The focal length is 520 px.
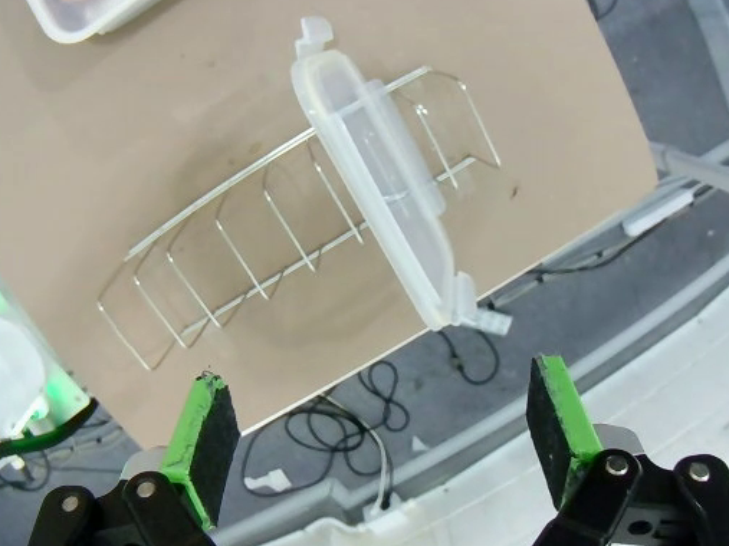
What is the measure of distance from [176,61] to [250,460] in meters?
1.441

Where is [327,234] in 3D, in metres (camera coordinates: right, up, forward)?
(-0.032, 0.032, 0.436)

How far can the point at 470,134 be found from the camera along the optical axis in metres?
0.410

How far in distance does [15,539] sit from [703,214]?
286.5 cm

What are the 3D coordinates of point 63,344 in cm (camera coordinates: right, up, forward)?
(-29.7, -7.1, 45.3)

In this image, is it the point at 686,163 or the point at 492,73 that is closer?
the point at 492,73

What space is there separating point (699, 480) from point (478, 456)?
1.619 metres

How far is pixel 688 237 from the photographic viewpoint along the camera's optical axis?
1397 mm

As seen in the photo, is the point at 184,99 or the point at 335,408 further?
the point at 335,408

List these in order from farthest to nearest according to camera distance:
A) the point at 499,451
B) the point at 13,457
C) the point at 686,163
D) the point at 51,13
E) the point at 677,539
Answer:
the point at 499,451, the point at 686,163, the point at 13,457, the point at 51,13, the point at 677,539

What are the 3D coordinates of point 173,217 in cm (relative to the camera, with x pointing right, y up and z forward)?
(-16.4, 4.6, 42.5)

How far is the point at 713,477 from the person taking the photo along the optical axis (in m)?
0.081

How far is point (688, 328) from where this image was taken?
1.530 meters

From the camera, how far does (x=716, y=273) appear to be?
141.6 cm

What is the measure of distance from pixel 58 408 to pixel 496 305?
1148mm

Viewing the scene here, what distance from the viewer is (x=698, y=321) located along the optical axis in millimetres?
1518

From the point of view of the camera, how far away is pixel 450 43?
0.388m

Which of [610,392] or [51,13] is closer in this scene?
[51,13]

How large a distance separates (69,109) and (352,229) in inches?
10.89

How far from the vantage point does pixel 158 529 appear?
3.30 inches

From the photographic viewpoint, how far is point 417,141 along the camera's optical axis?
1.352ft

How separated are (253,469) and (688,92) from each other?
178.5cm

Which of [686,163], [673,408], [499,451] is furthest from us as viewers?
[499,451]
